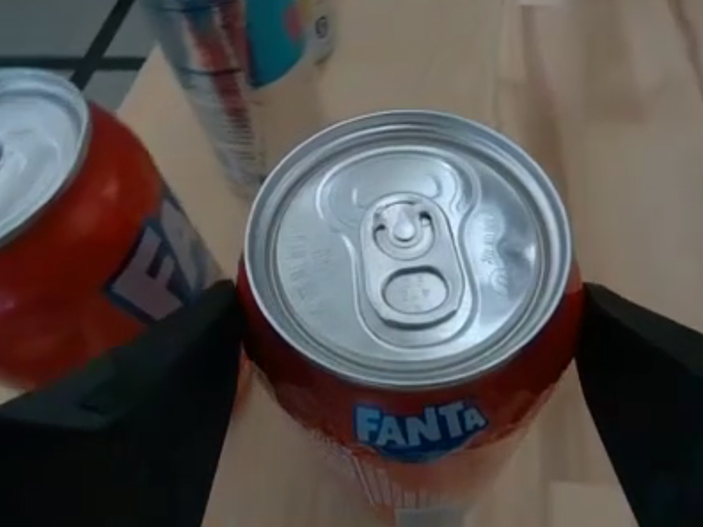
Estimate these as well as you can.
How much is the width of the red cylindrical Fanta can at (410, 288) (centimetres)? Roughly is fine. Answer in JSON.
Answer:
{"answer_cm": 6}
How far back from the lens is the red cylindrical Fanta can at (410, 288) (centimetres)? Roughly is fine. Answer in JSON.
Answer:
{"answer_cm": 9}
